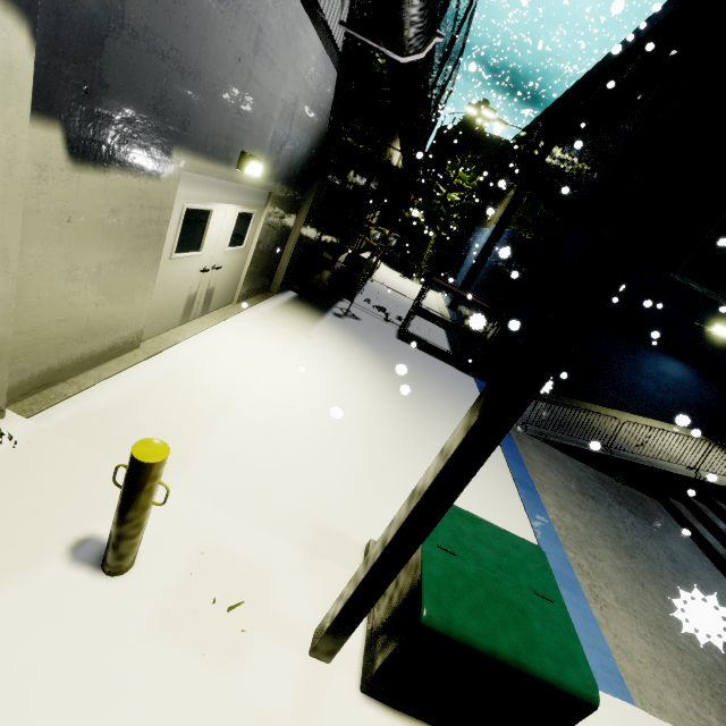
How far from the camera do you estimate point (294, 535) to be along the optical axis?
3.77 metres

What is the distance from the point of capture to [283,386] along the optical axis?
6125 mm

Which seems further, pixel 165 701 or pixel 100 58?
pixel 100 58

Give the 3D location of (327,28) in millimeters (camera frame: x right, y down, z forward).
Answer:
(-533, -4983, 5414)

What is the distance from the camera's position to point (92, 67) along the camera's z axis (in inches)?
109

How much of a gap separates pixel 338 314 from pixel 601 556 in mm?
8219

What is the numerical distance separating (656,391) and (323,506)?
1274 cm

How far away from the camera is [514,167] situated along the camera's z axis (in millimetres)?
25156

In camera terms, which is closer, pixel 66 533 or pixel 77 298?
pixel 66 533

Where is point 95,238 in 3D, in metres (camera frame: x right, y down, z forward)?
(-2.63, -1.22, 3.57)

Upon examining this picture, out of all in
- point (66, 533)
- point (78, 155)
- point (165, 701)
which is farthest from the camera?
point (78, 155)

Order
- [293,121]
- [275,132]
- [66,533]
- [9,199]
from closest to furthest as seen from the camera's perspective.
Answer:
[9,199] < [66,533] < [275,132] < [293,121]

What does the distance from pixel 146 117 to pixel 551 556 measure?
291 inches

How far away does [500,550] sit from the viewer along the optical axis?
322cm

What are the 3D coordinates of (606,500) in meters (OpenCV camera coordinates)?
(5.35, 3.03, 7.98)

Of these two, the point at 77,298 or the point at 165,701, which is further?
the point at 77,298

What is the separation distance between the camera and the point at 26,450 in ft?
10.3

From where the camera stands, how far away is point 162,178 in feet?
13.3

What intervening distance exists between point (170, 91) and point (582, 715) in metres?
6.19

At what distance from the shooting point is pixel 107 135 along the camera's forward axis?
10.4ft

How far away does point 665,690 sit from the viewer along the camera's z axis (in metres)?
4.20

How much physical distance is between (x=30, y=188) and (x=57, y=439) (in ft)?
6.98

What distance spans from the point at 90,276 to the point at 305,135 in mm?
5318
